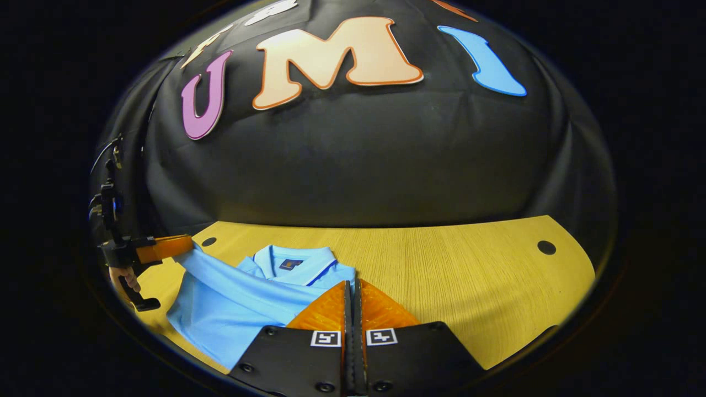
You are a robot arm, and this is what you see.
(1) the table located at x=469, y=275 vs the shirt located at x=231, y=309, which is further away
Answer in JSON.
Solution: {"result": "table"}
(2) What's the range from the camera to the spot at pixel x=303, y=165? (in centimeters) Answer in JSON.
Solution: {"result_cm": 34.7}
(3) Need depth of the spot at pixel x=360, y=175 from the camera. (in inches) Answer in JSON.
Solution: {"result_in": 13.4}
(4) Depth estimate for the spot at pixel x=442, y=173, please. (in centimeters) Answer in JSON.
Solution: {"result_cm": 31.3}
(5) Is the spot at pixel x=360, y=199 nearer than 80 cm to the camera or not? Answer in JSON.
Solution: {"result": true}
